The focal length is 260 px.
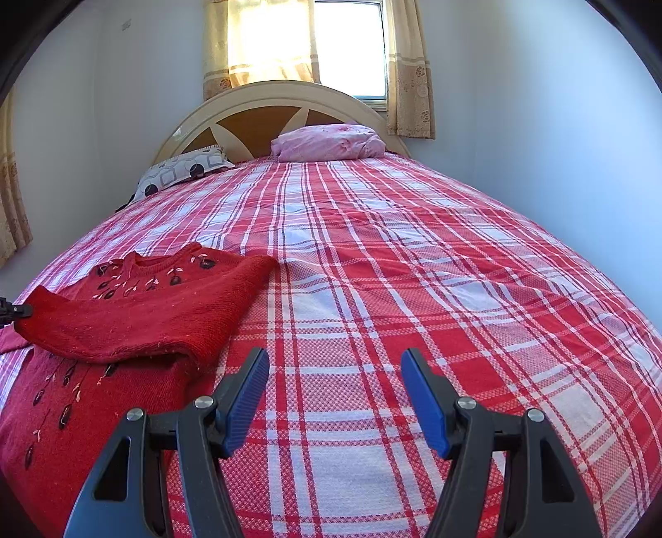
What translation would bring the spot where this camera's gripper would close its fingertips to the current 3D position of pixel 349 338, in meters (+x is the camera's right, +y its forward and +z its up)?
(0.012, 0.074, -0.006)

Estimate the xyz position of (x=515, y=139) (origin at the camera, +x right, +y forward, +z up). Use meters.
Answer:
(1.136, 1.079, 0.912)

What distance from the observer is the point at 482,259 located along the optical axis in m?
0.305

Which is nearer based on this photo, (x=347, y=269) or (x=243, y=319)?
(x=243, y=319)

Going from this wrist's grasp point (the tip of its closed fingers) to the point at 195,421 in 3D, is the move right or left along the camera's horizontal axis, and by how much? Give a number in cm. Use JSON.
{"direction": "left", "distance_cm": 4.2}

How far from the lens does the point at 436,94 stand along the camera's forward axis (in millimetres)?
1314

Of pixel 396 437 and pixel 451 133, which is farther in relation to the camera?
pixel 451 133

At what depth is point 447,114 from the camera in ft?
4.581

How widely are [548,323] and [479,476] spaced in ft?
0.783

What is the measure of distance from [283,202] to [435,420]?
0.560 meters

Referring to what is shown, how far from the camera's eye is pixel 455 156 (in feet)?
5.161

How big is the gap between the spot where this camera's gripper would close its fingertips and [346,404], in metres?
0.044

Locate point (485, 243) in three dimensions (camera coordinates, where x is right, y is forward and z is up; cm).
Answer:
(24.1, 34.5, 6.5)

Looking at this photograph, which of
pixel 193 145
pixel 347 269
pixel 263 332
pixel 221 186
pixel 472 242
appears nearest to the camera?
pixel 263 332

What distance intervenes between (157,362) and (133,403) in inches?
1.71

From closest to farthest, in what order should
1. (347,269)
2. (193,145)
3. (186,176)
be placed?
(347,269)
(186,176)
(193,145)

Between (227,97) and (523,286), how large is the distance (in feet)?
6.042

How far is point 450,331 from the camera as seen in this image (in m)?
0.201

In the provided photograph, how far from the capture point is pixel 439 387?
7.9 cm

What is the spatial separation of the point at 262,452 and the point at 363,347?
0.353 ft

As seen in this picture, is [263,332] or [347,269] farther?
[347,269]

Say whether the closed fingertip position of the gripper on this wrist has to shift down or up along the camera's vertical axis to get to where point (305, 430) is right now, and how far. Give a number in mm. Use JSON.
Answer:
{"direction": "down", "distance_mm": 50}

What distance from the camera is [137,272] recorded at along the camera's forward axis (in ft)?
1.039

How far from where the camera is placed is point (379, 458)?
11.5 centimetres

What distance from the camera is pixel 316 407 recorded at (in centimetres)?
14.8

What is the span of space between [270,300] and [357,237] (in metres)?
0.175

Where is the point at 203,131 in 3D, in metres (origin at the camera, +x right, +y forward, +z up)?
(-0.889, 1.339, 1.056)
